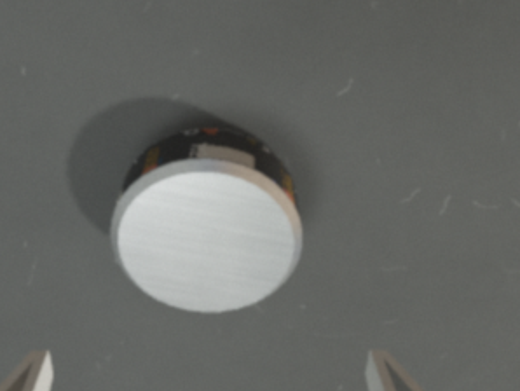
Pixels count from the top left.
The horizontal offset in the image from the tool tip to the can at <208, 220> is 0.2 centimeters left.
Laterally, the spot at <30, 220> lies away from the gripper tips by 9.2 centimeters left.
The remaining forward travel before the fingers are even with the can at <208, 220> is 11.0 centimeters.
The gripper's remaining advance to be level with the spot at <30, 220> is 14.9 centimeters.
